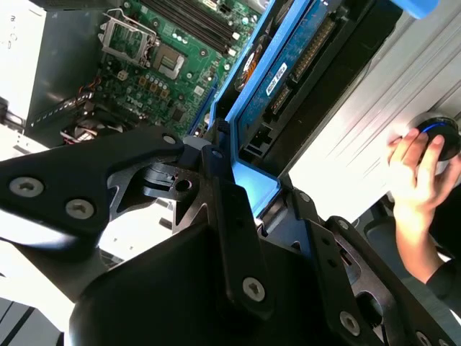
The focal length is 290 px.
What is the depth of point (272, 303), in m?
0.07
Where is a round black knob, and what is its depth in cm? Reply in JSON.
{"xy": [441, 131], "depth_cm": 40.1}
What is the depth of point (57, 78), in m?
0.35
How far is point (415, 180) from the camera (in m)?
0.43
